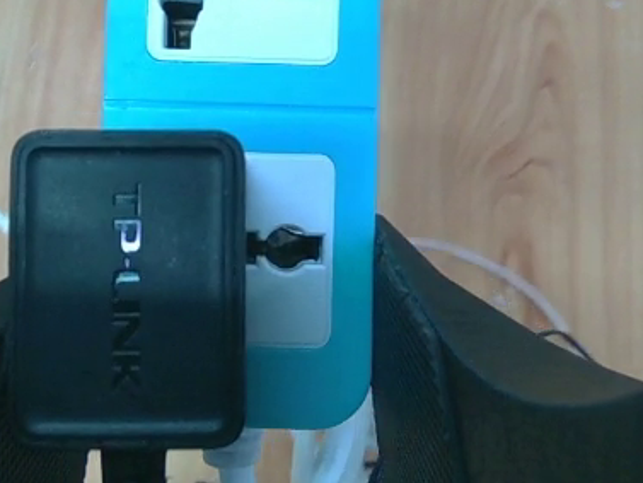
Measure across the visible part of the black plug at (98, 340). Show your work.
Real size ≈ 2.8 cm
Endpoints: (7, 340), (244, 340)
Apparent size = 244 - 7 = 237 px
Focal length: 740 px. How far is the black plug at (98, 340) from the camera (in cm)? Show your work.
Distance = focal length · real size / apparent size = 740 · 2.8 / 237 = 8.7 cm
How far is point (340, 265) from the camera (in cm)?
12.3
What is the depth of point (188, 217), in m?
0.092
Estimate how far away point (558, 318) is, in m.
0.341
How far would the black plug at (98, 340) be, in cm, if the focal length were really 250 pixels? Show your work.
Distance = focal length · real size / apparent size = 250 · 2.8 / 237 = 3.0 cm
